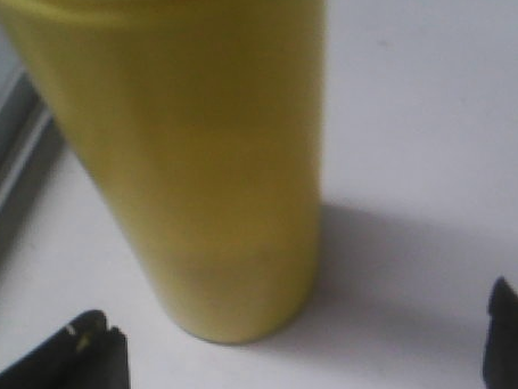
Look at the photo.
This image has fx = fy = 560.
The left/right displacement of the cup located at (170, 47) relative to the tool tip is 2.2cm to the left.
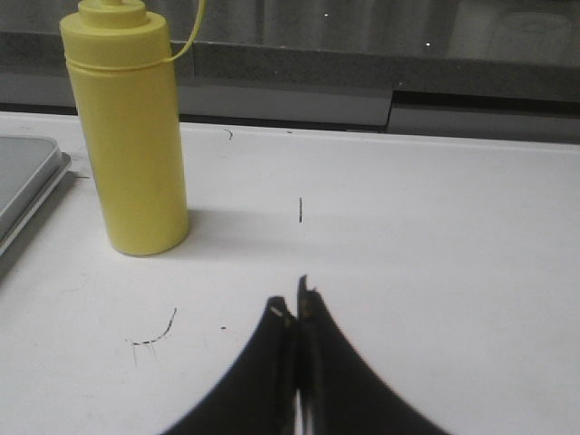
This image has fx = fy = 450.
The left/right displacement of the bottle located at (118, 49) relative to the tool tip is 9.8cm to the left.
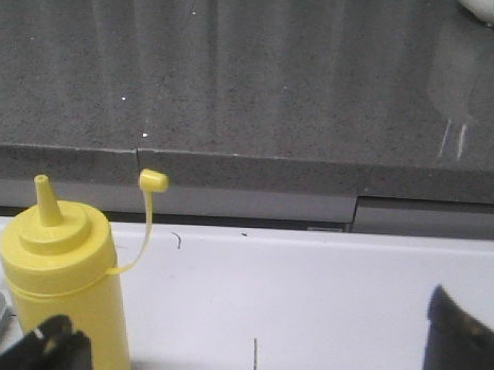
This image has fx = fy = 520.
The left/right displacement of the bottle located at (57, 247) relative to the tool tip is 10.3cm to the left.
